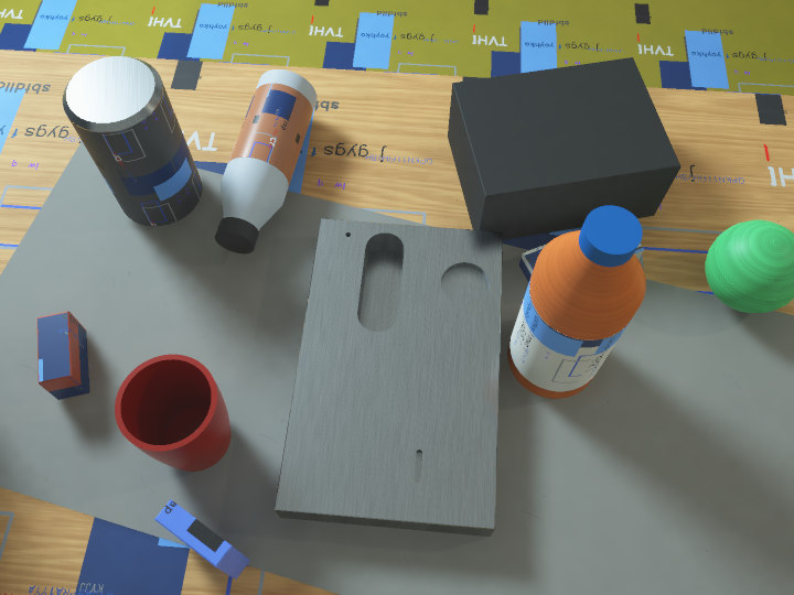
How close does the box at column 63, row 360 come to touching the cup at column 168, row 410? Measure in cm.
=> 5.7 cm
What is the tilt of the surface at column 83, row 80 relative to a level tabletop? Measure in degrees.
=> 0°
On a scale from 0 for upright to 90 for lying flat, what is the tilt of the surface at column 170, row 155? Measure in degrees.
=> 0°
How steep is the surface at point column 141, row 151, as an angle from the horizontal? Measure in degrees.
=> 90°
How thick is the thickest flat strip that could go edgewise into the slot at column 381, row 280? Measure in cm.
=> 2.9 cm
